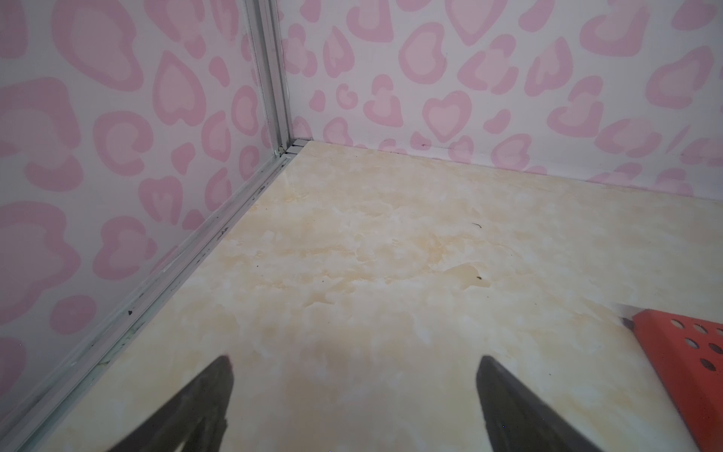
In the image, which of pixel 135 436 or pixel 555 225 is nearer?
pixel 135 436

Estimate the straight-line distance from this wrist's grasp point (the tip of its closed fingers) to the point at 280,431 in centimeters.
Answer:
11.2

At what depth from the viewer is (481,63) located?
1.189 feet

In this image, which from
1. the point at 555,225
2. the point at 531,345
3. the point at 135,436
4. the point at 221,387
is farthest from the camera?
the point at 555,225

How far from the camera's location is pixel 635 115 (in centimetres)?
35.0

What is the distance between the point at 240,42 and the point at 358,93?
18.8 cm

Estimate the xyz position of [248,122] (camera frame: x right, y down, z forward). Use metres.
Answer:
(-0.173, -0.159, 0.417)

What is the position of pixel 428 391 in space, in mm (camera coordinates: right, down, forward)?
(53, 110, 180)

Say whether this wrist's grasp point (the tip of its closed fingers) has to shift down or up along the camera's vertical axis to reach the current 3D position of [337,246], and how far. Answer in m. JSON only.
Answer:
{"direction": "up", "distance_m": 0.030}

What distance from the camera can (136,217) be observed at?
0.27 metres

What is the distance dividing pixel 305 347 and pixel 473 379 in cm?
12.8

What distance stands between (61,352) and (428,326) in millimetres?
328

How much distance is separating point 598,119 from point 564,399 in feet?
1.24

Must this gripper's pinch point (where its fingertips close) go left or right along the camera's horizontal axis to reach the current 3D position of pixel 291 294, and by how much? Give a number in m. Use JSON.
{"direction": "left", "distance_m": 0.057}

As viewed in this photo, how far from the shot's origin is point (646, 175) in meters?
0.39

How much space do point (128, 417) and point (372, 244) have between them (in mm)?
229

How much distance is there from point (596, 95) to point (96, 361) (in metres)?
0.64

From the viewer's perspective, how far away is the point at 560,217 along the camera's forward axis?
0.32 meters

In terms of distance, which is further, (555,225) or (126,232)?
(555,225)

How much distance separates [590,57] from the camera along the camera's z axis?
1.076ft

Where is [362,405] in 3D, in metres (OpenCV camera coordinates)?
(0.006, 0.116, 0.174)

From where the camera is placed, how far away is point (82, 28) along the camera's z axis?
0.21 metres

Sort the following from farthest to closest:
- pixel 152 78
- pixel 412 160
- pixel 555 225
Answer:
1. pixel 412 160
2. pixel 555 225
3. pixel 152 78

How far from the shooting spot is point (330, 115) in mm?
466

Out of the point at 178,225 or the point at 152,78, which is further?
the point at 178,225

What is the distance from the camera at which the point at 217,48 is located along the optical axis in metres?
0.34

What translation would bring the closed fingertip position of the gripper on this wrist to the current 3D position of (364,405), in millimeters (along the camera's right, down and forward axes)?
(8, 65, 80)
